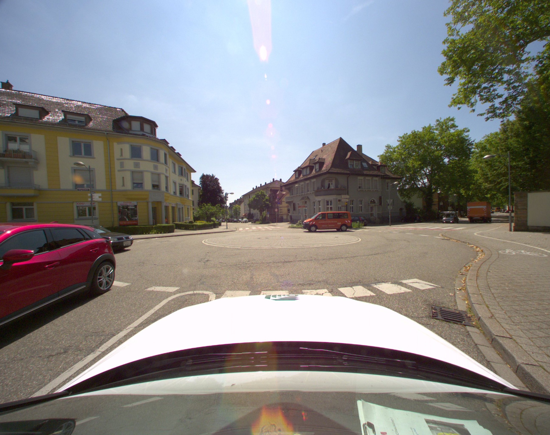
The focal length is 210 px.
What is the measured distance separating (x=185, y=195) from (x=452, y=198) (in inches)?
2931

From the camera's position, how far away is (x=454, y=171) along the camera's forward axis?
3797 cm

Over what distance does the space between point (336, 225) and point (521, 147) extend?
13.7m

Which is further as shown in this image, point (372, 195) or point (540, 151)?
point (372, 195)

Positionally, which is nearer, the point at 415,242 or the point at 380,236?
the point at 415,242

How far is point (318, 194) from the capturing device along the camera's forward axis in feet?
110

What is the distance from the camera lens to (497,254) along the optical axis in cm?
695

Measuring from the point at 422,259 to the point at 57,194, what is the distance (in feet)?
102

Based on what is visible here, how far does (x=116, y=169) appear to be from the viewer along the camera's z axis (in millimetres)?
23430

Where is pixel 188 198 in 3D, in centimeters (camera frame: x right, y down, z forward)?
(-1805, -345, 4108)

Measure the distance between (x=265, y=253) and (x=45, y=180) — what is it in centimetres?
2677

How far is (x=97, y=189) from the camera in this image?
22523 mm

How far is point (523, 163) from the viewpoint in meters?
15.0

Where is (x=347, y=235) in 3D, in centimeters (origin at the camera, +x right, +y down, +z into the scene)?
(503, 139, 1515)

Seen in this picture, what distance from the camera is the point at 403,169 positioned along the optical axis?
41.5 meters

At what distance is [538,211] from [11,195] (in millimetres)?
42701

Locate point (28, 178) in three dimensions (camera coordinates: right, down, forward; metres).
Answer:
(-24.69, -3.73, 20.33)

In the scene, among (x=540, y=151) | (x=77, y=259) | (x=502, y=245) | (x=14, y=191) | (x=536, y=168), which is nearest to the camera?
(x=77, y=259)

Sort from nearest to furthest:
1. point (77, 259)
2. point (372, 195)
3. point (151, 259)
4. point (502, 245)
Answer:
1. point (77, 259)
2. point (151, 259)
3. point (502, 245)
4. point (372, 195)

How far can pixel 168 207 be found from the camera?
29332 mm

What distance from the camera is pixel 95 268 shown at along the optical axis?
4046 mm

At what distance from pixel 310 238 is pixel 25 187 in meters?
28.0

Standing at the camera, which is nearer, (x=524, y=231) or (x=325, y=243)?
(x=325, y=243)
